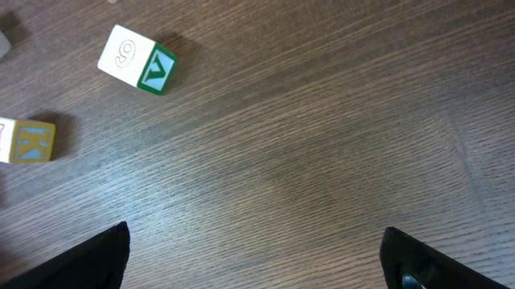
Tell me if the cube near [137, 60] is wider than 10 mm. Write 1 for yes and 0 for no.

1

